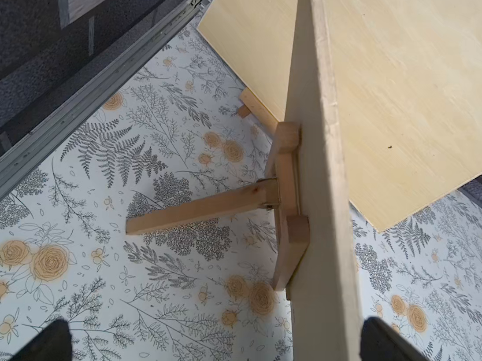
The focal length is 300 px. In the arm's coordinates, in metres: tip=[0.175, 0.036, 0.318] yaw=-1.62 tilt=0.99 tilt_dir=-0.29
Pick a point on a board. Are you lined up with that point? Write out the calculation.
Board: at (462, 79)
Where the gripper would land if lowered vertically: (125, 328)
Error right in the image ≈ 0.358 m
Error up in the image ≈ 0.260 m
Image right, in the arm's axes = (cos(yaw), sin(yaw)) = (cos(-1.62), sin(-1.62)) = (-0.049, -0.999)
Image up, in the arm's axes = (-sin(yaw), cos(yaw)) = (0.999, -0.049)
Move = error right × image right + error up × image up = 0.358 × (-0.049, -0.999) + 0.260 × (0.999, -0.049) = (0.242, -0.370) m
Target = tip + move = (0.175, 0.036) + (0.242, -0.370) = (0.417, -0.334) m
Distance to move = √(0.242² + (-0.370)²) = 0.442 m
Lined up (within 0.02 m)? 0.442 ≥ 0.02, so no
